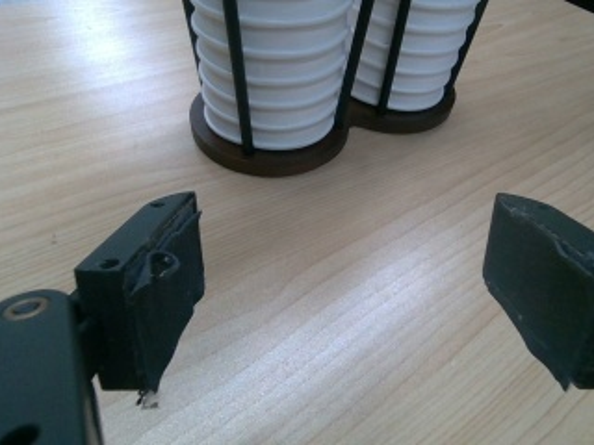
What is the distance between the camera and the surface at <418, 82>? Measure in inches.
about 11 in

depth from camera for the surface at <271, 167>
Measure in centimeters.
about 24 cm

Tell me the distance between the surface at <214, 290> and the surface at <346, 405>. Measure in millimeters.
about 80 mm

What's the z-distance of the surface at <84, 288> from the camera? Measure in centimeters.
about 7 cm

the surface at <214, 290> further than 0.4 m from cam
no

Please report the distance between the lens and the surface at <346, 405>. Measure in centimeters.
about 17 cm

